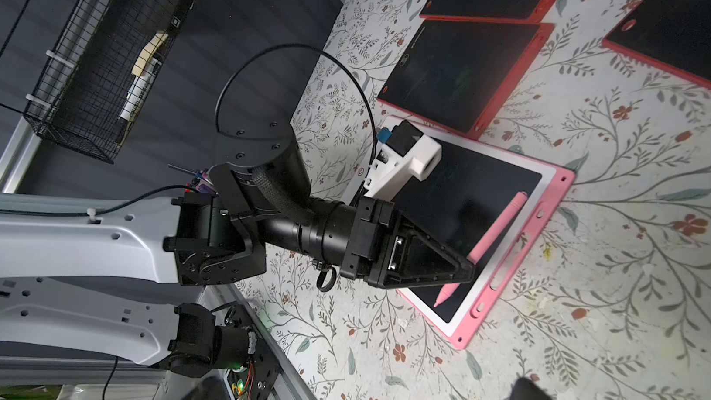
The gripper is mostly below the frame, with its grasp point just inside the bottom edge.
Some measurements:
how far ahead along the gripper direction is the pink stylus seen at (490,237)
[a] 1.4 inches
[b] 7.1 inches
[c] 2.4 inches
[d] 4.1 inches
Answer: b
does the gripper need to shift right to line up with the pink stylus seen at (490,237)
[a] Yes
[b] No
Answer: a
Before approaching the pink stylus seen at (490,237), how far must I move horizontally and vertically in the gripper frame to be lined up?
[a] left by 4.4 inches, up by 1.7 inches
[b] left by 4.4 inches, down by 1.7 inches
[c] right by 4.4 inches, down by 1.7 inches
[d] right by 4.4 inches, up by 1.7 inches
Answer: c
